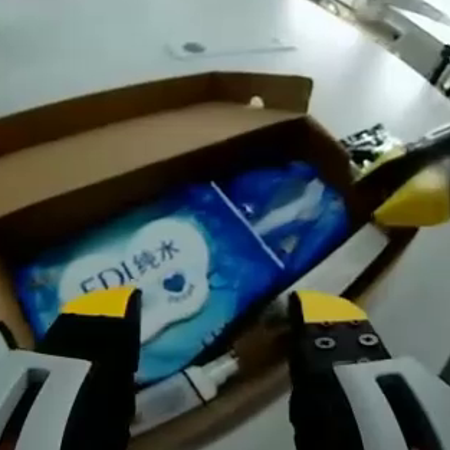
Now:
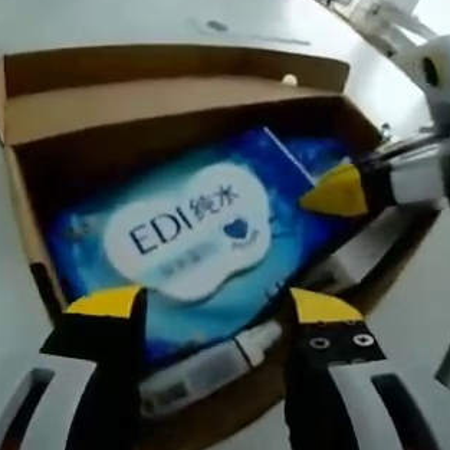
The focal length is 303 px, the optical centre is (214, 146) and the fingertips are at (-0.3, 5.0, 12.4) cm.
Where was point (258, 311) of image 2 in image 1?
[196, 355]
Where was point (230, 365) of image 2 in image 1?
[181, 400]
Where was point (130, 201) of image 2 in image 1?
[82, 255]
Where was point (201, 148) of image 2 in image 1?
[148, 204]
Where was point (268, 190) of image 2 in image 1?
[209, 243]
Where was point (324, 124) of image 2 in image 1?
[291, 147]
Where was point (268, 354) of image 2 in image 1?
[221, 388]
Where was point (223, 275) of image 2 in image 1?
[161, 325]
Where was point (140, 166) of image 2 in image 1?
[92, 221]
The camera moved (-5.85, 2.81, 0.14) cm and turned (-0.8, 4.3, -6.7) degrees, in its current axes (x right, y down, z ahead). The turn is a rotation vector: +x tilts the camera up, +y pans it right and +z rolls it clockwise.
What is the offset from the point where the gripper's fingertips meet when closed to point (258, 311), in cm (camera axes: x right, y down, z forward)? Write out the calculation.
Same point in image 1: (196, 355)
Lens distortion: too large to triangulate
Estimated depth ≈ 16.4 cm
Right of the camera ≈ 2.6 cm
Down from the camera ≈ 10.0 cm
Offset = (right, down, depth) - fingertips = (2.6, 10.0, 16.4) - (-0.3, 5.0, 12.4) = (2.9, 5.0, 4.0) cm
Between the fingers? no
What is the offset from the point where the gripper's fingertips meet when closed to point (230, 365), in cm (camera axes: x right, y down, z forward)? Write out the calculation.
Same point in image 1: (181, 400)
Lens distortion: too large to triangulate
Estimated depth ≈ 13.8 cm
Right of the camera ≈ 0.9 cm
Down from the camera ≈ 12.4 cm
Offset = (right, down, depth) - fingertips = (0.9, 12.4, 13.8) - (-0.3, 5.0, 12.4) = (1.2, 7.4, 1.4) cm
Between the fingers? no
